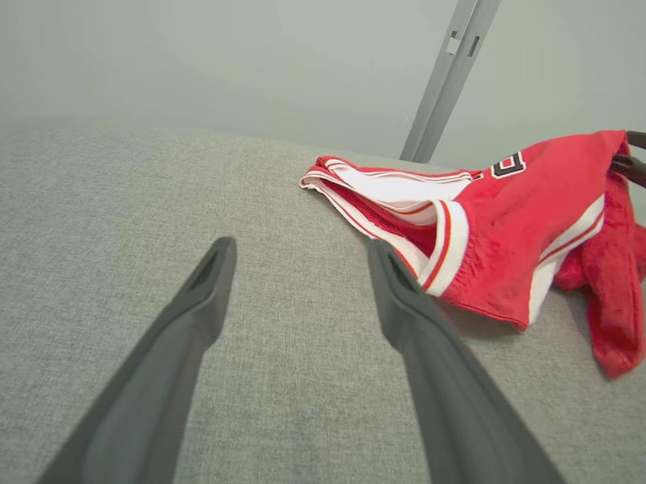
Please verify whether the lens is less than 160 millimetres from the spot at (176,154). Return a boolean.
false

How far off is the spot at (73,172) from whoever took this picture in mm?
The camera is 263 millimetres from the spot at (73,172).

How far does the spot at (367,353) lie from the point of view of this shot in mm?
Maybe 195 millimetres.

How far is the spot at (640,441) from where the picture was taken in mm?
193 millimetres or so.

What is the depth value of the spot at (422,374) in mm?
Maybe 73 millimetres.

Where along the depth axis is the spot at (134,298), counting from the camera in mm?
Its depth is about 184 millimetres.

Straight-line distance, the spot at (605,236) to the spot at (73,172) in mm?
431 millimetres

